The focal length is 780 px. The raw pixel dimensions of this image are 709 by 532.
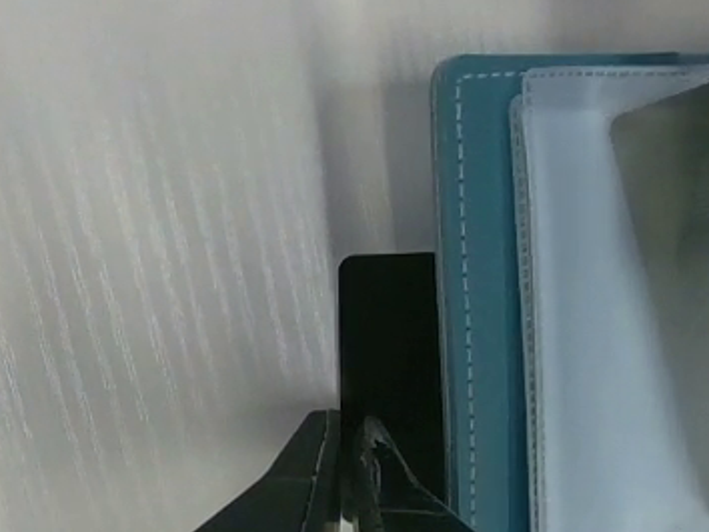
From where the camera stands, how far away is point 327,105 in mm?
142

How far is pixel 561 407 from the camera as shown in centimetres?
13.9

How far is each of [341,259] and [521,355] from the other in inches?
1.46

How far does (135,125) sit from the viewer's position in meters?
0.135

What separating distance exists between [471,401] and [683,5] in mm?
88

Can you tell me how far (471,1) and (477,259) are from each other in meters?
0.048

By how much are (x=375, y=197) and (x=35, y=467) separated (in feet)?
0.258

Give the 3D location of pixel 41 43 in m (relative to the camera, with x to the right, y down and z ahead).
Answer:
(-0.051, -0.036, 0.130)

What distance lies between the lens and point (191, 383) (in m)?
0.141

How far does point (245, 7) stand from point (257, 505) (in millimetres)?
85

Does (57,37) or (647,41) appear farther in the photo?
(647,41)

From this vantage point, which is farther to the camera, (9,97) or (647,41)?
(647,41)

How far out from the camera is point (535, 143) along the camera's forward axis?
13.3 centimetres

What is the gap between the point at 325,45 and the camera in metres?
0.141

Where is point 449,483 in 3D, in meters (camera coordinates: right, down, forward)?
(0.017, 0.040, 0.141)

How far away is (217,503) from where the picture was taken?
0.475 feet

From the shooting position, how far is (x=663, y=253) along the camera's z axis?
0.139 meters

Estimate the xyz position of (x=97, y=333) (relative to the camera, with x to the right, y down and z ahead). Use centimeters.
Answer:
(-4.5, 1.2, 13.6)

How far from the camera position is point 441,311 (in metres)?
0.138

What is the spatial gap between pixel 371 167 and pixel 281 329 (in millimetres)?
34

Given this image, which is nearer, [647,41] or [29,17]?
[29,17]
